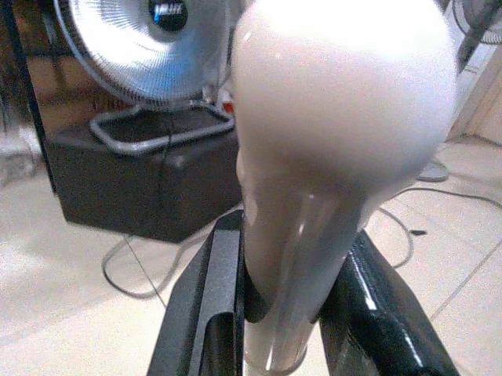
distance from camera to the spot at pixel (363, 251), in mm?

68

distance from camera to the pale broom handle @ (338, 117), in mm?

52

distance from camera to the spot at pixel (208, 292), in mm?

62

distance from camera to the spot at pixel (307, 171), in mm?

56

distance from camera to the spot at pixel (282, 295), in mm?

66

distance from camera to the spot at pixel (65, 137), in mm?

792

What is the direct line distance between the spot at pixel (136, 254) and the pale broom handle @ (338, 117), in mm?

912

